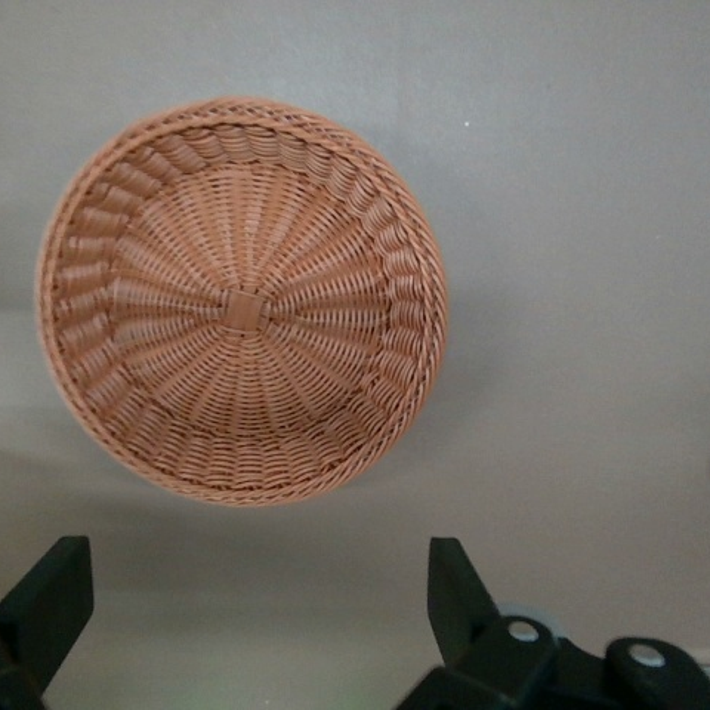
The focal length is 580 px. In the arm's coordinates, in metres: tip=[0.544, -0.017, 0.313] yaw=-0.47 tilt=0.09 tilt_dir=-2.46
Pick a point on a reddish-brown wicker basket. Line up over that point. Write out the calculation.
Reddish-brown wicker basket: pixel (243, 302)
Where the gripper would land: (303, 334)
Offset right in the image ≈ -0.047 m
Offset up in the image ≈ 0.026 m
Image right, in the arm's axes = (cos(yaw), sin(yaw)) = (cos(-0.47), sin(-0.47)) = (0.892, -0.453)
Image up, in the arm's axes = (-sin(yaw), cos(yaw)) = (0.453, 0.892)
Move = offset right * image right + offset up * image up = -0.047 * (0.892, -0.453) + 0.026 * (0.453, 0.892) = (-0.030, 0.044) m
Target = tip + move = (0.544, -0.017) + (-0.030, 0.044) = (0.514, 0.027) m
Distance to move = sqrt((-0.030)^2 + 0.044^2) = 0.053 m
Already lined up (within 0.02 m)? 0.053 >= 0.02, so no
